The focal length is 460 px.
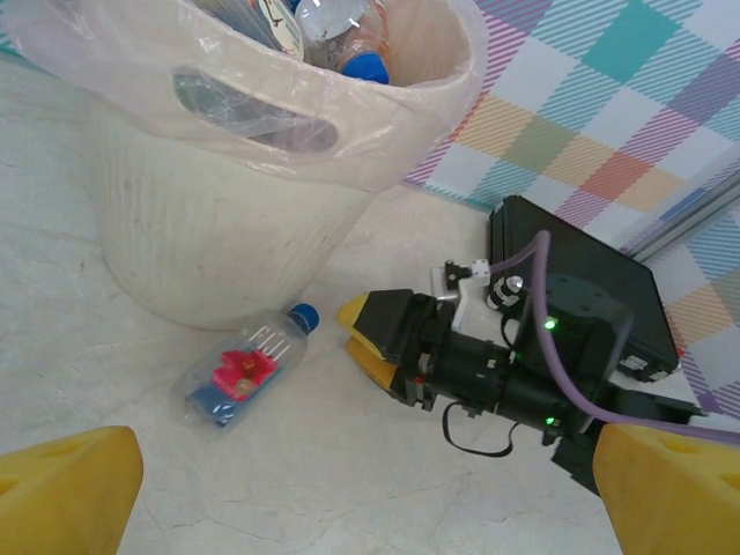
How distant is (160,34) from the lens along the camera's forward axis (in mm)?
201

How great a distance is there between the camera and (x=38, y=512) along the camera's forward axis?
6.6 centimetres

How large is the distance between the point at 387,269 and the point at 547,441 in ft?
0.969

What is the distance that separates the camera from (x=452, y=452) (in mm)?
477

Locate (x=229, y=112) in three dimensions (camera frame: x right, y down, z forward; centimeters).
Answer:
(-6.5, -8.1, 22.0)

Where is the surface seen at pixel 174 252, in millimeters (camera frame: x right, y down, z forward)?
(-140, -20, 335)

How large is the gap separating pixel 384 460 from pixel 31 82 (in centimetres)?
57.4

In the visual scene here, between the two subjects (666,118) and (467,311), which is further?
(666,118)

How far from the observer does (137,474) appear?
0.093 meters

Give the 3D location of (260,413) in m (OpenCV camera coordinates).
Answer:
(-0.094, 0.123, 0.414)

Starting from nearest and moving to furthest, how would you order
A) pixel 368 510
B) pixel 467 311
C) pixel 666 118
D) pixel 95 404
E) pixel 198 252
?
pixel 198 252 → pixel 95 404 → pixel 368 510 → pixel 467 311 → pixel 666 118

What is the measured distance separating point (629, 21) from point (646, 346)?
1.406 feet

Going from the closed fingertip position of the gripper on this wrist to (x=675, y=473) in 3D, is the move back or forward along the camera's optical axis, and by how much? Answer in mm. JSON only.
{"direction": "back", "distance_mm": 22}

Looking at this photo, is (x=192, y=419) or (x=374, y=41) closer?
(x=374, y=41)

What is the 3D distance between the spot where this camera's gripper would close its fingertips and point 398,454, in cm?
38.4

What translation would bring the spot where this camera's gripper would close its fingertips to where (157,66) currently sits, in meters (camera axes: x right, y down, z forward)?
(-0.097, -0.135, 0.118)

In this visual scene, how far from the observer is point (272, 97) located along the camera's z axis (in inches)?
8.40

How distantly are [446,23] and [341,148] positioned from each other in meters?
0.187

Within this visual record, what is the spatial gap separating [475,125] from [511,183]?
146 millimetres

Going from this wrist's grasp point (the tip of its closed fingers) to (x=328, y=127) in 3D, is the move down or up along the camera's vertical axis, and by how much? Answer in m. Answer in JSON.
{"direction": "up", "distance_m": 0.113}

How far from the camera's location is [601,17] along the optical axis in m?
0.561

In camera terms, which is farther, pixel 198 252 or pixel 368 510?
pixel 368 510

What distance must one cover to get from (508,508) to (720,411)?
0.545m

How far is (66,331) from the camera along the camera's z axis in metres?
0.383

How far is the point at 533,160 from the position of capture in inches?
29.08

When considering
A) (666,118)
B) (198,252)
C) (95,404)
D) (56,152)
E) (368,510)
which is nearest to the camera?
(198,252)

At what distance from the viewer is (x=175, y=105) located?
222 millimetres
